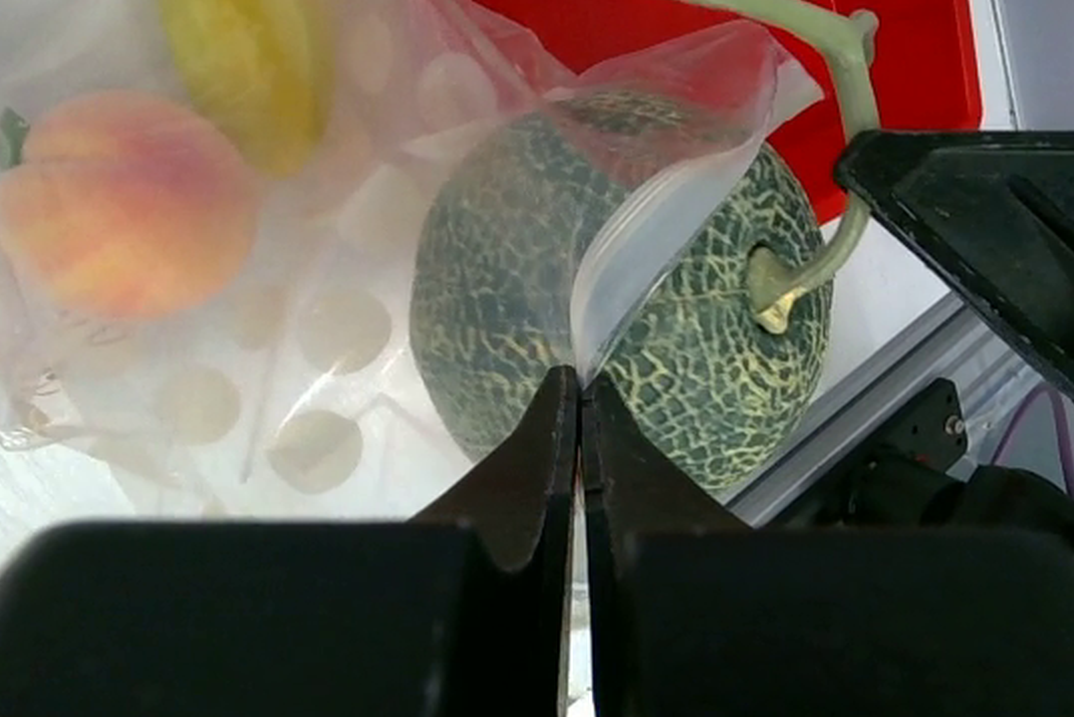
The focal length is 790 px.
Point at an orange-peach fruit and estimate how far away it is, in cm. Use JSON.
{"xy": [125, 207], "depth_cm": 27.6}
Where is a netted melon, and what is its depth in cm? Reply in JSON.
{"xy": [715, 386], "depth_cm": 17.6}
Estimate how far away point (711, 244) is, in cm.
17.6
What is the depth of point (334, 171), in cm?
31.3
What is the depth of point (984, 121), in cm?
56.3
